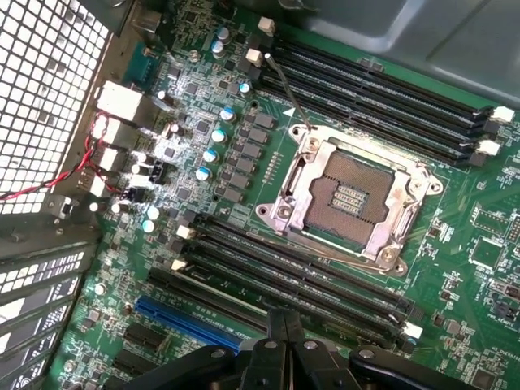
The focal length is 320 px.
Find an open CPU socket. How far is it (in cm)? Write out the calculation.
Position in the image: (349, 199)
Edge pixels: (287, 174), (411, 226)
Span in pixels = √((411 - 287)² + (226 - 174)²) = 134 px
Real span ≈ 8.4 cm
Distance from the camera = focal length × real span / span in pixels = 320 × 8.4 / 134 = 20.1 cm
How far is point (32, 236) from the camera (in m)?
0.175
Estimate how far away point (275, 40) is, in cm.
19.6
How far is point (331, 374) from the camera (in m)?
0.086
